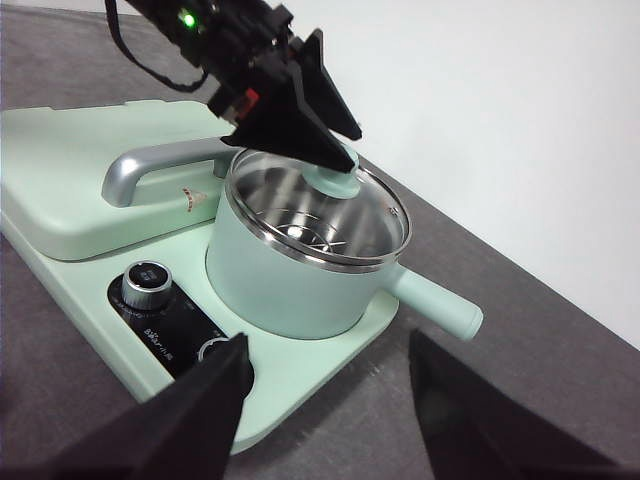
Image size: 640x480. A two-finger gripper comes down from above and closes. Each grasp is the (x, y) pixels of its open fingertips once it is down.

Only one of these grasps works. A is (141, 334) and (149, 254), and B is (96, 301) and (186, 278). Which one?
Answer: A

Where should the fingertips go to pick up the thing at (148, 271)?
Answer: [[111, 292], [177, 288]]

